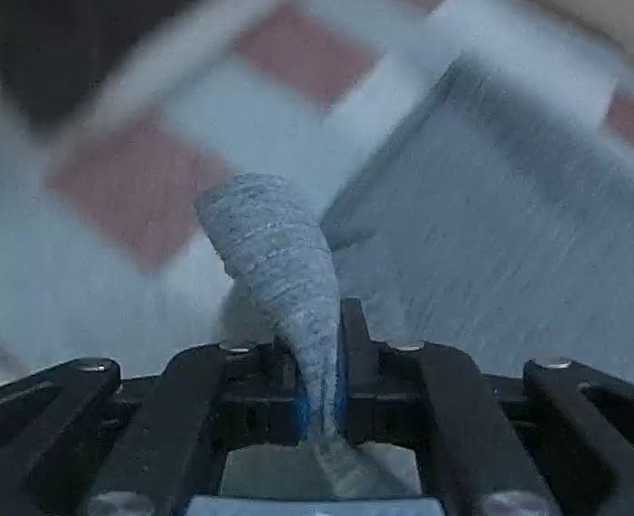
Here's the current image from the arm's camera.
extra depth of the spot at column 209, row 16 over the spot at column 486, row 408: 21.3 cm
